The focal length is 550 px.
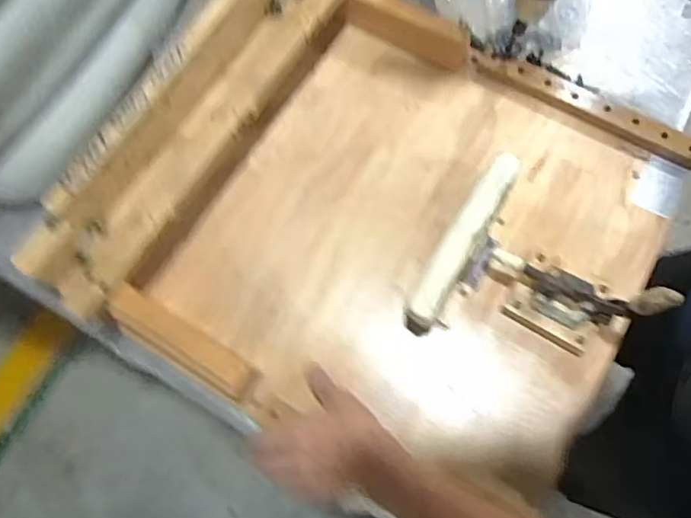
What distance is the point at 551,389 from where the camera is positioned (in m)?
0.586

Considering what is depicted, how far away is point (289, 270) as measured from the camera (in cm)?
67.2

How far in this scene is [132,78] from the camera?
0.786 meters

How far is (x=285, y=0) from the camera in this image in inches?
29.80

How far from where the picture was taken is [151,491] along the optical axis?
4.344 ft

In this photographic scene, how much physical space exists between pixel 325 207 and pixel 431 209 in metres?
0.132

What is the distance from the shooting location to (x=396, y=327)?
63.4cm

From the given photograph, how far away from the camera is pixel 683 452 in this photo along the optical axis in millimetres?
279

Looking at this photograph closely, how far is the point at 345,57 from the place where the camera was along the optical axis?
72.8cm

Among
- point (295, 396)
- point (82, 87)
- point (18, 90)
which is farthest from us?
point (82, 87)

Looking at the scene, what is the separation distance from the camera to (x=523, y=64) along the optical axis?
2.218 feet

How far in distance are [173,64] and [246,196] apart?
0.177 metres

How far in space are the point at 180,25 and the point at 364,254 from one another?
0.457m

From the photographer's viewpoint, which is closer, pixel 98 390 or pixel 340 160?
pixel 340 160

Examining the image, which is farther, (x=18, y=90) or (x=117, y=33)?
(x=117, y=33)

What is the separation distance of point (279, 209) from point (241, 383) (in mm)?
224

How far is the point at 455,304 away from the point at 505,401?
0.120m

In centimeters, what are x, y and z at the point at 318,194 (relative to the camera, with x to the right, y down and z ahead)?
(-3.1, -8.2, 68.9)

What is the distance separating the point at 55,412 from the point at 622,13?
146.4cm

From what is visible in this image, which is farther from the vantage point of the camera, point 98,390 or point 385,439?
point 98,390

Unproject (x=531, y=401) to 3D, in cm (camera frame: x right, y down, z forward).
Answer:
(20.5, 15.5, 58.8)

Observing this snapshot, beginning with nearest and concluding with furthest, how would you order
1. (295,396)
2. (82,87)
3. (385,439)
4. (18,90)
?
(385,439)
(295,396)
(18,90)
(82,87)

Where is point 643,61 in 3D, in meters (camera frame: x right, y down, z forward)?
(0.409, -0.271, 0.704)
